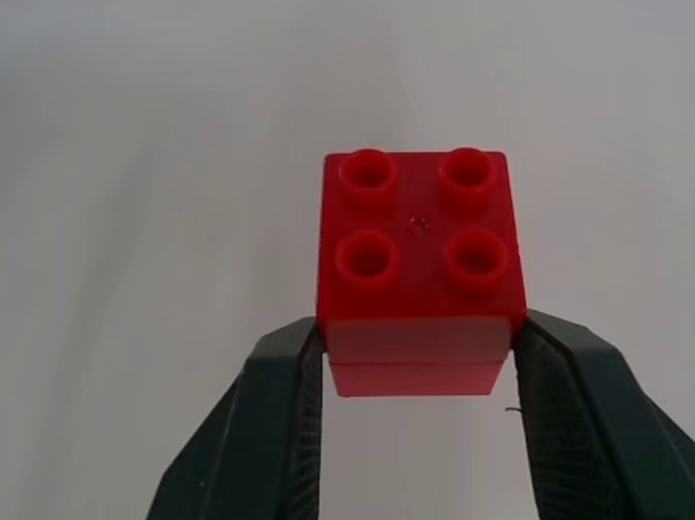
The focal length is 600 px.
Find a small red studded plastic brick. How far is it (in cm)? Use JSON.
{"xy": [420, 269], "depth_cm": 9.1}
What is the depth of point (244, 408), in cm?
6.8
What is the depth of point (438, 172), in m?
0.10
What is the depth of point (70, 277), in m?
0.21
